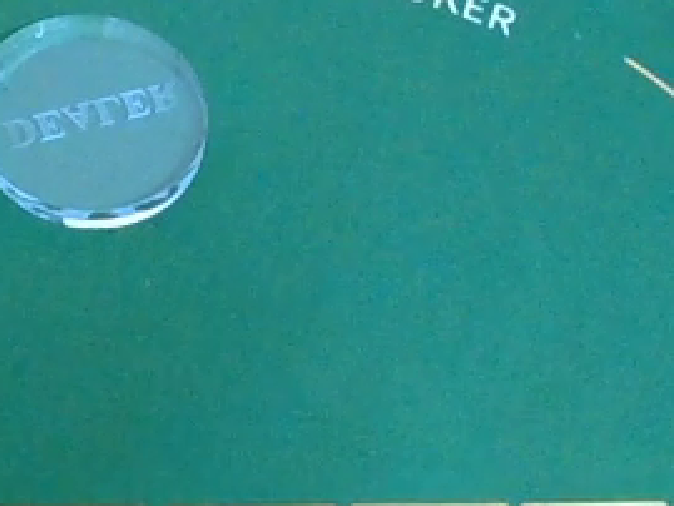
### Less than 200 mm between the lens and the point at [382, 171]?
no

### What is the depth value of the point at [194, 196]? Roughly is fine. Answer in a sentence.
Relative to the camera, the point at [194, 196] sits at a depth of 269 mm.

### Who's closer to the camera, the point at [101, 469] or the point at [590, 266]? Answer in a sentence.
Comparing the point at [101, 469] with the point at [590, 266], the nearer to the camera is the point at [101, 469].

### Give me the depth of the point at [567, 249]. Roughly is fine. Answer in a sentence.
The depth of the point at [567, 249] is 284 mm.

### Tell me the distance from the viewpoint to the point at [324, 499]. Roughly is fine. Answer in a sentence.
The depth of the point at [324, 499] is 240 mm.

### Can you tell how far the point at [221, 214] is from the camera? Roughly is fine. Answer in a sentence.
The estimated depth of the point at [221, 214] from the camera is 268 mm.

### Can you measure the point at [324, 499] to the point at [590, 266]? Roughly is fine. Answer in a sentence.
Measured point to point, the point at [324, 499] and the point at [590, 266] are 105 mm apart.

